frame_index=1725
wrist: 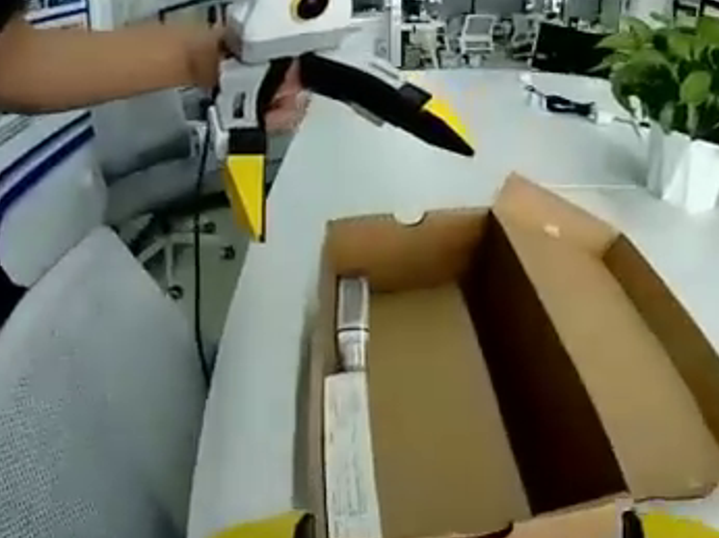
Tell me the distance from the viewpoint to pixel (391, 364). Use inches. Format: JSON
{"answer_in": 14.4}

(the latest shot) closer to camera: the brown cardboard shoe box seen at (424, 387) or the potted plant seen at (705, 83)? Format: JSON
{"answer": "brown cardboard shoe box"}

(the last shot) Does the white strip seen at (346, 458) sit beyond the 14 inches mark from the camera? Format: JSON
{"answer": false}

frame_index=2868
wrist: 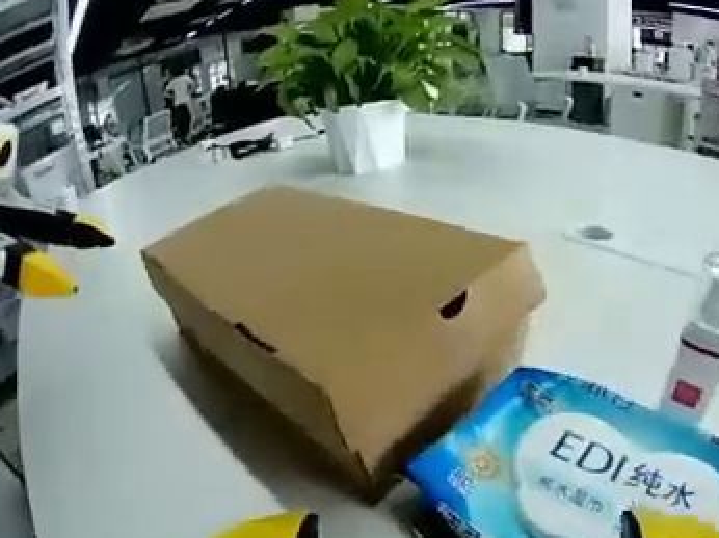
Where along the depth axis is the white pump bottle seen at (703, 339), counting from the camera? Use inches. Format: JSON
{"answer_in": 6.0}

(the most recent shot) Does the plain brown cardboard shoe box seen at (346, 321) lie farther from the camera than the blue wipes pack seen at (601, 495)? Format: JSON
{"answer": true}

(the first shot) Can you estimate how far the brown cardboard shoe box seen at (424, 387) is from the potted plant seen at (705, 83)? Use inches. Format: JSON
{"answer_in": 20.5}

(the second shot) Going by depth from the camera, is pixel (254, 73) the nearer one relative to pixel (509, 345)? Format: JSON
{"answer": false}

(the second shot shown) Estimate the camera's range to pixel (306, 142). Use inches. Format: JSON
{"answer_in": 45.5}

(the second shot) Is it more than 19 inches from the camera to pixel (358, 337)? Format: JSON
{"answer": false}

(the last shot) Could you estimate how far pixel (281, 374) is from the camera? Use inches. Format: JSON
{"answer_in": 7.9}

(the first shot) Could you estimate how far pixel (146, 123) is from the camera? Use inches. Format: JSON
{"answer_in": 71.7}

